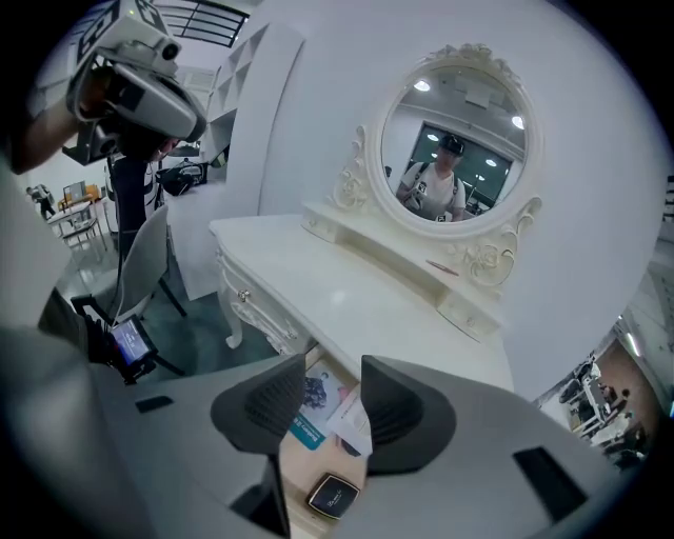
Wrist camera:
the spot at pixel column 417, row 265 z distance from camera (metres): 0.386
larger camera distance the spot at pixel column 285, row 222 or the spot at pixel column 314, row 326: spot at pixel column 285, row 222
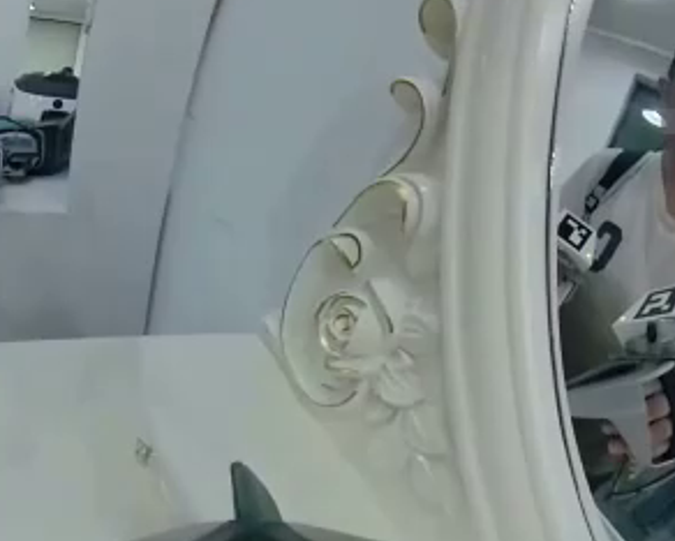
the spot at pixel column 239, row 144 z distance from camera (metres): 0.567
larger camera distance the spot at pixel column 243, row 225 or the spot at pixel column 468, row 304: spot at pixel column 243, row 225
